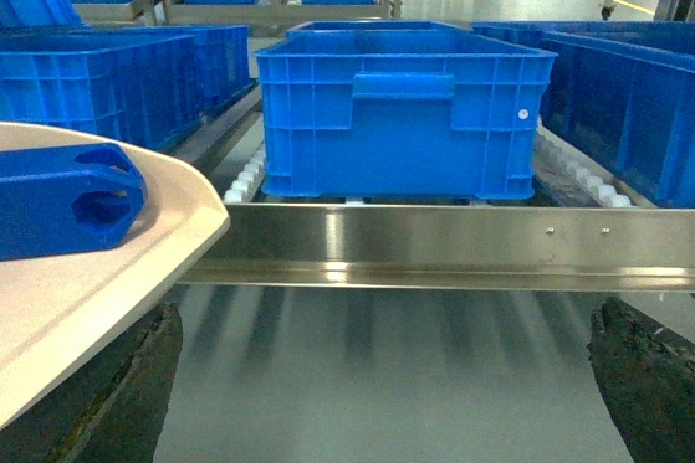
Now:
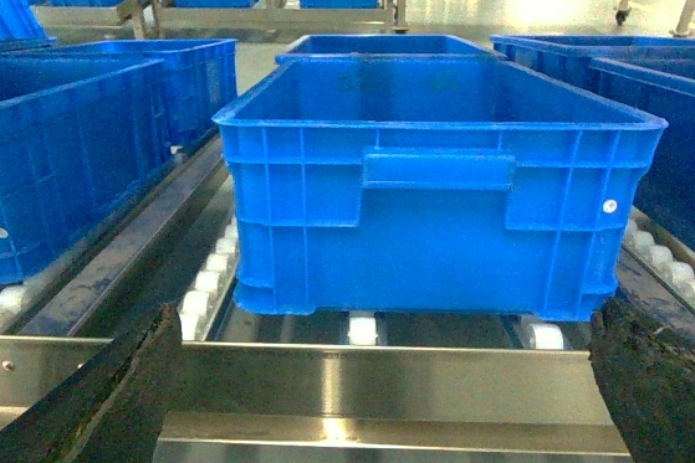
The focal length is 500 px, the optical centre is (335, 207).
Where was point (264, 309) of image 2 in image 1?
[285, 193]
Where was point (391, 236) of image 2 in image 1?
[373, 136]
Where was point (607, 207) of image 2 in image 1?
[521, 115]
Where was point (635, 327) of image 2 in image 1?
on the gripper
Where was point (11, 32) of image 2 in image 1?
[56, 19]
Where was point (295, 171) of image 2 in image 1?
[307, 90]
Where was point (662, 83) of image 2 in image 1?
[587, 45]
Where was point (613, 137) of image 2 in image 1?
[519, 62]
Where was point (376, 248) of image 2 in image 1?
[363, 146]
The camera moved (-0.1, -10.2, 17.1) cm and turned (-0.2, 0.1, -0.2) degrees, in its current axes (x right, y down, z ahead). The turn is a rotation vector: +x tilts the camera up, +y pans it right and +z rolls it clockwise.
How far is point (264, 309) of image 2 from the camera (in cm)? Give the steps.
Match in image 1: (285, 193)
Lens distortion: small
With the camera's turn undone = (285, 193) rotated by (0.2, -0.1, 0.2) degrees = (284, 191)
Parallax in y = 191 - 309 = -118 px
Pixels from centre = 191 - 207 = -16 px
Depth = (focal length * move down - pixels from centre * move ahead) / parallax = (500 * (-10.2) - (-16) * 17.1) / (-118) = (-5100 - (-273.6)) / (-118) = -4826.4 / (-118) = 40.9 cm
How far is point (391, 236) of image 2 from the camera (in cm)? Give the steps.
Match in image 1: (373, 136)
Lens distortion: small
With the camera's turn undone = (373, 136) rotated by (0.2, -0.1, 0.2) degrees = (372, 134)
Parallax in y = 134 - 236 = -102 px
Pixels from centre = 134 - 207 = -73 px
Depth = (focal length * move down - pixels from centre * move ahead) / parallax = (500 * (-10.2) - (-73) * 17.1) / (-102) = (-5100 - (-1248.3)) / (-102) = -3851.7 / (-102) = 37.8 cm
